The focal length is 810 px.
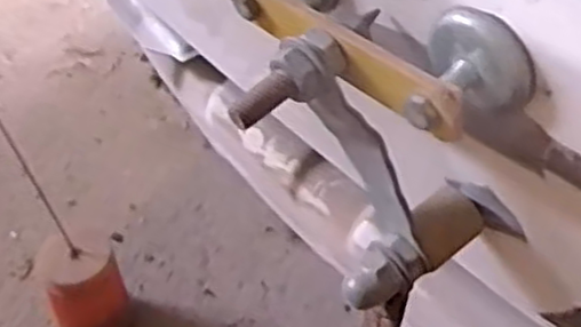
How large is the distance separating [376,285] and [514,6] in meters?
0.104

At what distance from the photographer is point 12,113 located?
3.836ft

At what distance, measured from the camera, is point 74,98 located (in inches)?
46.87

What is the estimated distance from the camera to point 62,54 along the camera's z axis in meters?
1.267

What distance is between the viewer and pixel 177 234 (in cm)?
103.3

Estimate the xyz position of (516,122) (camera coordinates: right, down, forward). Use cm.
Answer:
(6.7, -1.2, 24.6)

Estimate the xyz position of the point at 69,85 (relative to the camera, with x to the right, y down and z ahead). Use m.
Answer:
(-0.340, -0.120, 1.215)

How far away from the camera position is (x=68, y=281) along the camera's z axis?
2.757ft

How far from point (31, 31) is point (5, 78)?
93 mm

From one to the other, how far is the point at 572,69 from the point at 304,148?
20.0 centimetres

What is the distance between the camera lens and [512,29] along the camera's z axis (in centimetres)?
22.7

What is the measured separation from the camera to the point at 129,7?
0.472 meters

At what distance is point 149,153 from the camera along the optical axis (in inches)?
44.24

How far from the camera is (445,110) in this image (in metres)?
0.225

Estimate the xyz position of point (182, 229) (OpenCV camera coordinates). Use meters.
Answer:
(-0.141, 0.085, 1.041)
